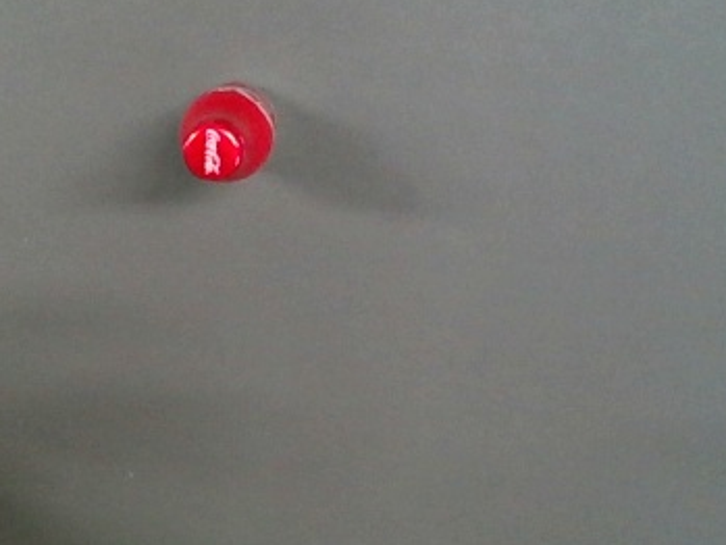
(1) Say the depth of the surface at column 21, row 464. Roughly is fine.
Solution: Maybe 61 cm.
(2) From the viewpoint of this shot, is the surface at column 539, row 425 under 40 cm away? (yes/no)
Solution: no
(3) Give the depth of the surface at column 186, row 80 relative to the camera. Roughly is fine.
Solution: Roughly 54 cm.
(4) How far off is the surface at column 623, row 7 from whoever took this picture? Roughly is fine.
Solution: Depth: 56 cm.
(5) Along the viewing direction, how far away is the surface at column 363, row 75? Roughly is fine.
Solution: It's roughly 56 cm from the lens.
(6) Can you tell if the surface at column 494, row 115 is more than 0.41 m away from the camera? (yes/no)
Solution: yes
